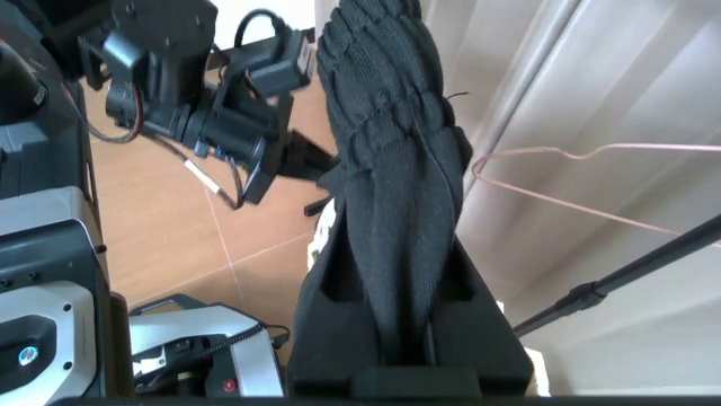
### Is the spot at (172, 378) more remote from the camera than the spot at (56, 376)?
Yes.

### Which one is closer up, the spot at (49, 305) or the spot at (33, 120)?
The spot at (49, 305).

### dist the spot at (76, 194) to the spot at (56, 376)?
21.4 cm.

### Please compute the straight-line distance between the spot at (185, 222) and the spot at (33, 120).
96.1 cm.

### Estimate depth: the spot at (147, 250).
133.1 cm.

